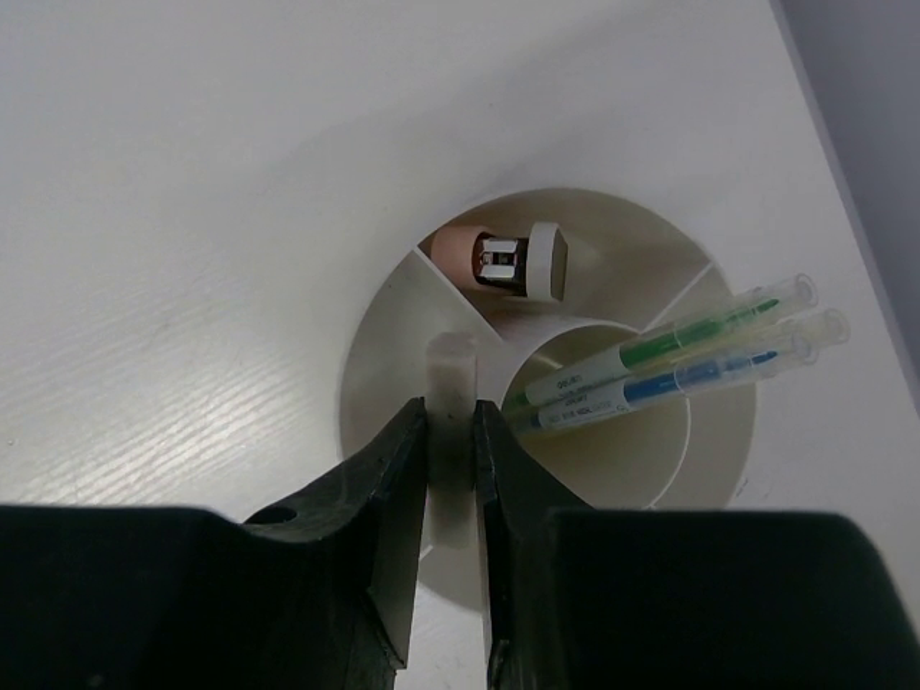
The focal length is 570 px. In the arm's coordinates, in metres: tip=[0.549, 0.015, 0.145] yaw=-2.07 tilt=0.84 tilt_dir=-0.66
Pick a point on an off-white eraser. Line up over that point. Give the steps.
Off-white eraser: pixel (452, 351)
Spot straight below the gripper: (450, 413)
Offset right in the image ≈ -0.002 m
Offset up in the image ≈ 0.018 m
Image right, in the arm's axes = (cos(yaw), sin(yaw)) = (cos(-2.07), sin(-2.07)) = (-0.479, -0.878)
Image up, in the arm's axes = (-sin(yaw), cos(yaw)) = (0.878, -0.479)
Move = offset right × image right + offset up × image up = -0.002 × (-0.479, -0.878) + 0.018 × (0.878, -0.479) = (0.017, -0.007) m
New position = tip + move = (0.549, 0.015) + (0.017, -0.007) = (0.566, 0.008) m
Distance to move = √(0.017² + (-0.007)²) = 0.018 m
Lined up before moving (within 0.02 m)? 0.018 < 0.02, so yes
